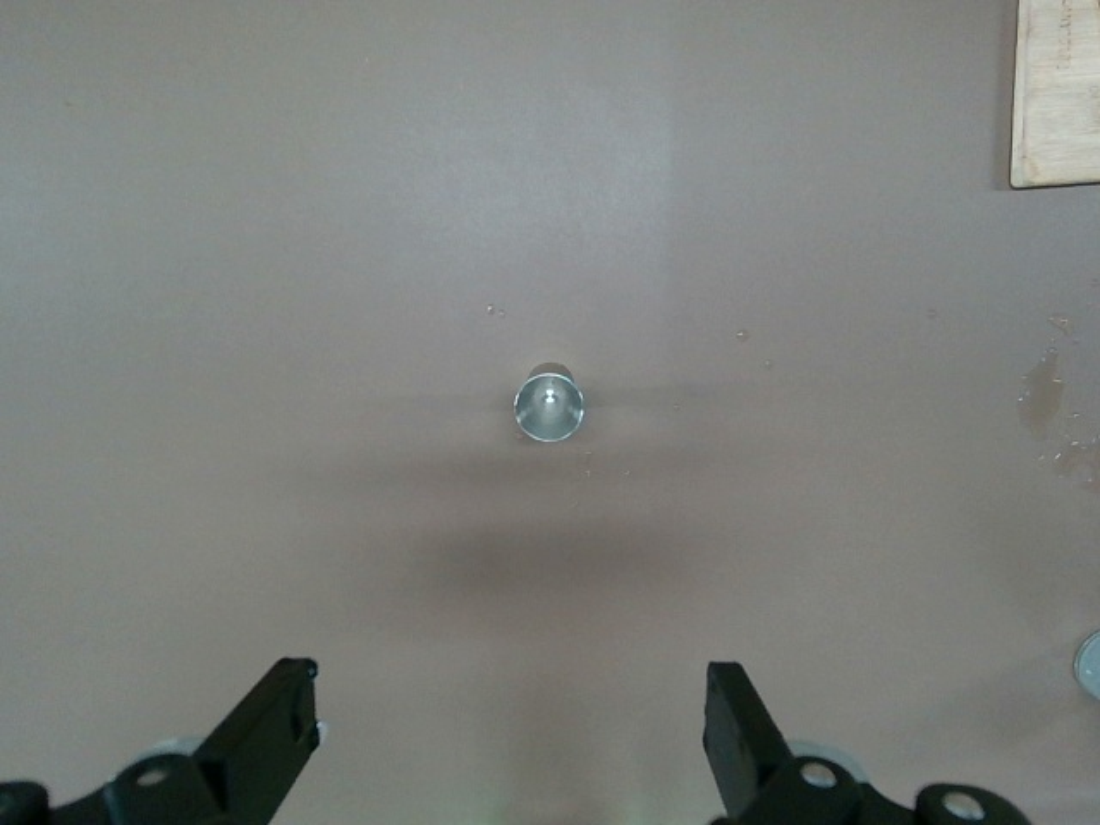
the metal jigger width across: 6 cm
the wooden cutting board camera depth: 51 cm
range the wooden cutting board located at (1052, 95) to the metal jigger located at (547, 408): 46 cm
